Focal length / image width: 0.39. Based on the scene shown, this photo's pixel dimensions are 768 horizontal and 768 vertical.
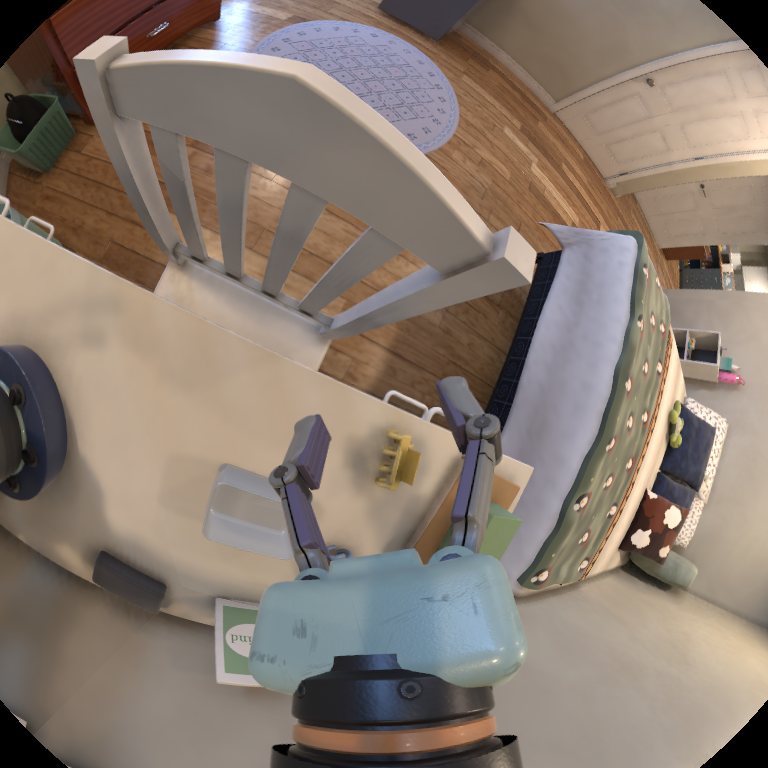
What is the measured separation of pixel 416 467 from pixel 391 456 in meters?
0.041

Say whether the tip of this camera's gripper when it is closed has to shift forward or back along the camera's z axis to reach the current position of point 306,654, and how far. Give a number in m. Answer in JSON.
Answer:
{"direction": "back", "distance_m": 0.091}

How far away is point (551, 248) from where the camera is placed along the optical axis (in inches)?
60.45

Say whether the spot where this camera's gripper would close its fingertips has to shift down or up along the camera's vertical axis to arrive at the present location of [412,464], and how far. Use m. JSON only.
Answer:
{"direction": "down", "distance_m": 0.071}

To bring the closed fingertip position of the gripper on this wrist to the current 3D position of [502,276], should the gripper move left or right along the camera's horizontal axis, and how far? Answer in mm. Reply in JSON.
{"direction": "right", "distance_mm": 88}

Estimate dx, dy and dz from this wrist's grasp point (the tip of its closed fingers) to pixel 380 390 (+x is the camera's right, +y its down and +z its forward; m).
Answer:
(-0.013, 0.008, 1.077)

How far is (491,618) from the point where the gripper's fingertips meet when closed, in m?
0.096

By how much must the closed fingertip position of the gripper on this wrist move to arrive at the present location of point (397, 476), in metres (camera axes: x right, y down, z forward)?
(0.016, 0.086, 0.199)

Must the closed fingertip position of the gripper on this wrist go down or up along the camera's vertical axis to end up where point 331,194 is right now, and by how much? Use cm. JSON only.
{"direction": "up", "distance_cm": 15.6}

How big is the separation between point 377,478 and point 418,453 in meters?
0.061

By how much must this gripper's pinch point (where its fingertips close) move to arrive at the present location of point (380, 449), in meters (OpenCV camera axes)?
(-0.003, 0.059, 0.217)

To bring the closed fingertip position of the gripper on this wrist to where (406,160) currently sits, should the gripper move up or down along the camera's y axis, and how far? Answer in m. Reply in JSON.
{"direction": "up", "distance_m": 0.146}

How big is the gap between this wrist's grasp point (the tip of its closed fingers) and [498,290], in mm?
159

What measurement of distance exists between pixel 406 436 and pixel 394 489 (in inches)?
2.54

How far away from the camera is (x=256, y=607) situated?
29.6 cm

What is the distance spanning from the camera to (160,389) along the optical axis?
239mm

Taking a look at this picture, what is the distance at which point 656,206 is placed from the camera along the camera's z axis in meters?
2.056

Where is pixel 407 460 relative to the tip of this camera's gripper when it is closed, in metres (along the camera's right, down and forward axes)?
(0.027, 0.067, 0.198)

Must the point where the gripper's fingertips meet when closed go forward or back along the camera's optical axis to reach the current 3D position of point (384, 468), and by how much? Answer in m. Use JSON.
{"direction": "forward", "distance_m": 0.199}

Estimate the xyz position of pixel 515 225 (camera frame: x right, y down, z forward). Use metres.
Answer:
(0.729, -0.879, 1.391)
